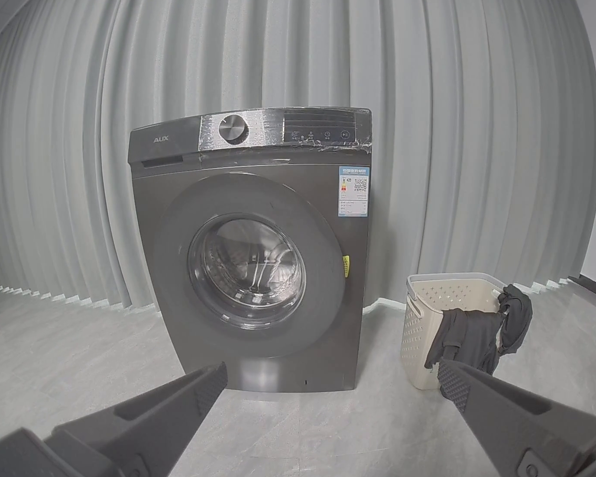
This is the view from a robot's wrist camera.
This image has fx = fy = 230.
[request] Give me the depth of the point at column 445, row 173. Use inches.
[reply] 37.3 in
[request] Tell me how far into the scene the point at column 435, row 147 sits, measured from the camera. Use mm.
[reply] 952 mm
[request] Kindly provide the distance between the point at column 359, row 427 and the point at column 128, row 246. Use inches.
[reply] 53.5 in
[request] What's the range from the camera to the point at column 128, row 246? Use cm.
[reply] 110.5 cm
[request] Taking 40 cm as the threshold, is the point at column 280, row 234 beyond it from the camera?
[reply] Yes
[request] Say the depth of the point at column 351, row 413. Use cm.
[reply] 57.1 cm
